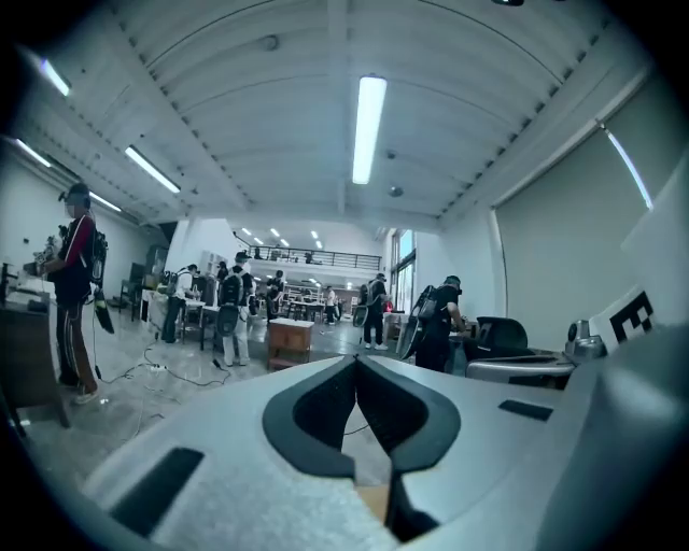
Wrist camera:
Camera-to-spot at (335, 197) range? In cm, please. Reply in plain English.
265 cm from the camera.
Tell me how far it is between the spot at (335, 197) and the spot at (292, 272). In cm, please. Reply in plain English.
Approximately 341 cm.
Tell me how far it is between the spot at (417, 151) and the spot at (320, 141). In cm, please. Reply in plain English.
Estimated: 115 cm.
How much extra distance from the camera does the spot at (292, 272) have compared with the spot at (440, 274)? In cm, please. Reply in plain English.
Roughly 231 cm farther from the camera.
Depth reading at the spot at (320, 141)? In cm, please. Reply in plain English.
Depth: 155 cm.
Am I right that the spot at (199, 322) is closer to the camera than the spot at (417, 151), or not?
No.
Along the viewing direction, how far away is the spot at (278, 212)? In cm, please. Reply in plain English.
Approximately 290 cm.
